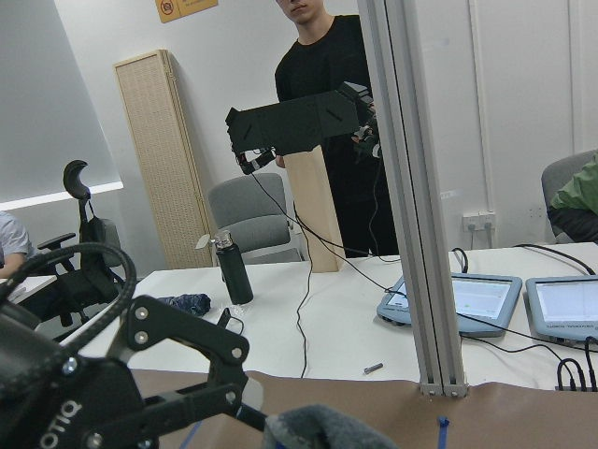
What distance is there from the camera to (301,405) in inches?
28.47

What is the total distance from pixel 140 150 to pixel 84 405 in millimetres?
2907

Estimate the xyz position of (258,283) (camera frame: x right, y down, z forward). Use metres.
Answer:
(-0.139, 0.202, 1.435)

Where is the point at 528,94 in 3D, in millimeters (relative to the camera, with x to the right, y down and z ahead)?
(1130, -635, 2136)

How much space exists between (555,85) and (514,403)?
196.3cm

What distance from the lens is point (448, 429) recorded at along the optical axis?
0.609 m

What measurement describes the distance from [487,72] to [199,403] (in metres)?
2.330

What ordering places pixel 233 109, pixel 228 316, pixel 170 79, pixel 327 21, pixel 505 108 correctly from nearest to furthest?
pixel 228 316
pixel 233 109
pixel 327 21
pixel 505 108
pixel 170 79

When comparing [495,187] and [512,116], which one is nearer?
[512,116]

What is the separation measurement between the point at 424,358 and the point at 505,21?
199.0cm

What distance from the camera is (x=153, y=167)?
113.59 inches

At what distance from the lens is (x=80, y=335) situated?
0.603 ft

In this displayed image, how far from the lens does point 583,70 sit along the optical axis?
202.9cm

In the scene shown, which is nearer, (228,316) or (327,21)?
(228,316)

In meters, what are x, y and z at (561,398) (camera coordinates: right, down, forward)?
(0.371, 0.249, 0.612)

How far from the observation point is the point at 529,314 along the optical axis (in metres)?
0.954

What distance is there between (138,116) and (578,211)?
2478 millimetres

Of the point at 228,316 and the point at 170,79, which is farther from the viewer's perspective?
the point at 170,79

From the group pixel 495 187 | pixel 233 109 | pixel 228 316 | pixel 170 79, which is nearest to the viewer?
pixel 228 316

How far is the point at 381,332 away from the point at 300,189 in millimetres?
511

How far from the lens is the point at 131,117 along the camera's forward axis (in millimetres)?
2798

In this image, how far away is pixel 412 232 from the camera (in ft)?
1.905

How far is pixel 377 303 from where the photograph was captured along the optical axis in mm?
1157
